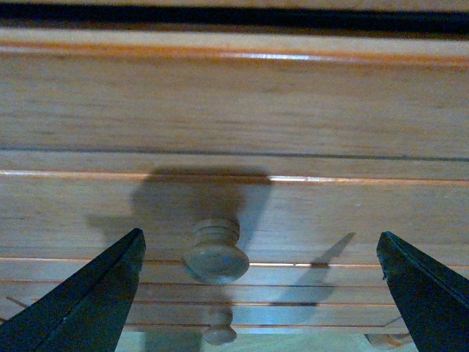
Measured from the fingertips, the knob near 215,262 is 0.017 m away.
